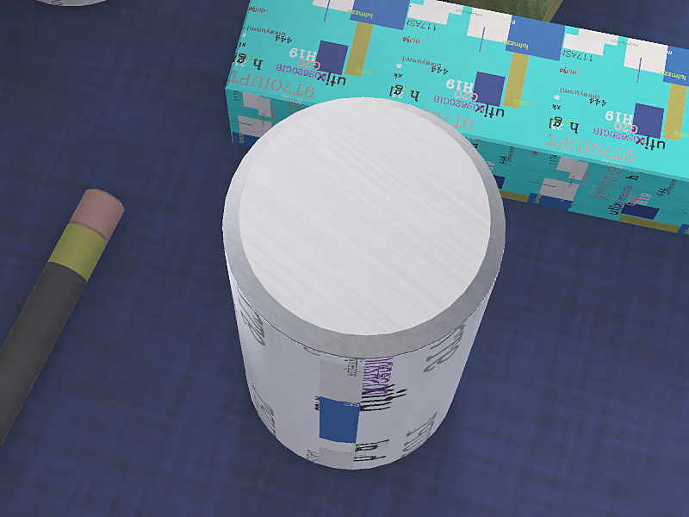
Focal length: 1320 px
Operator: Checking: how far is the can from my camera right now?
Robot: 11.7 inches
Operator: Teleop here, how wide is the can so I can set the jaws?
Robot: 2.6 inches
